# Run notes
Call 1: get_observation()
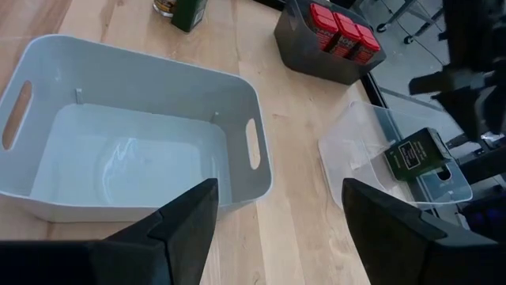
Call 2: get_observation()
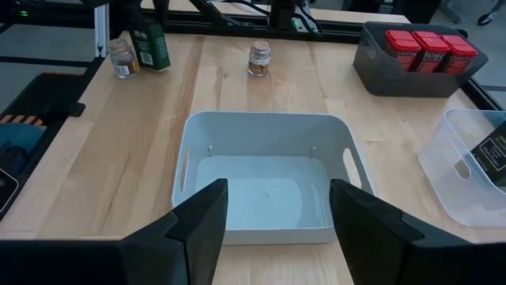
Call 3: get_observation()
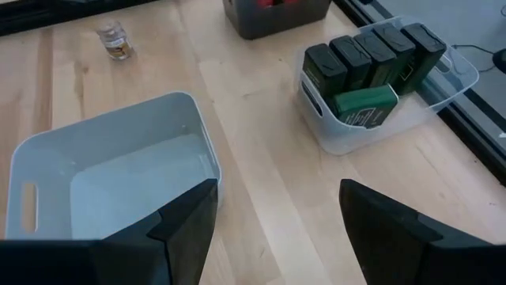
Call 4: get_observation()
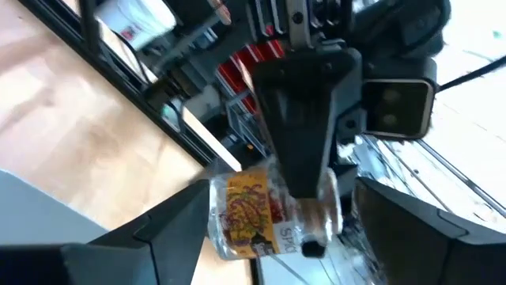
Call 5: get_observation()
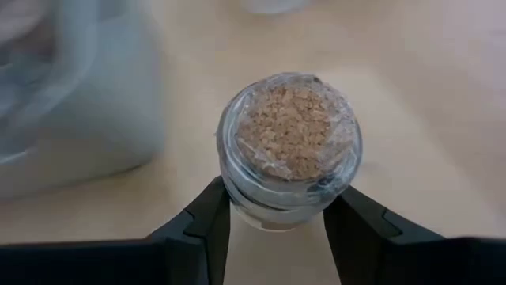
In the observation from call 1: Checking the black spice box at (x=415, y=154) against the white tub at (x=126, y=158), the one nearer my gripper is the white tub.
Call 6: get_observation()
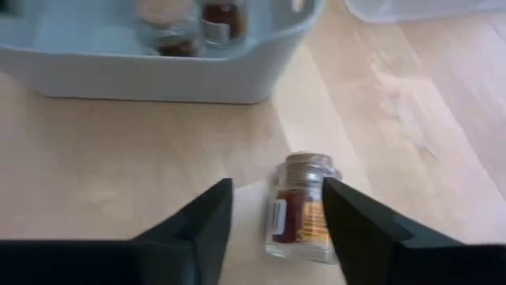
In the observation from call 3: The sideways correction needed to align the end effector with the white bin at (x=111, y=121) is 17.8 centimetres to the left.
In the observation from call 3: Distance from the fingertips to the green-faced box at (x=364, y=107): 24.2 centimetres.
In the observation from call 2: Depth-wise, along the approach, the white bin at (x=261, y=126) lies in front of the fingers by 21.9 centimetres.
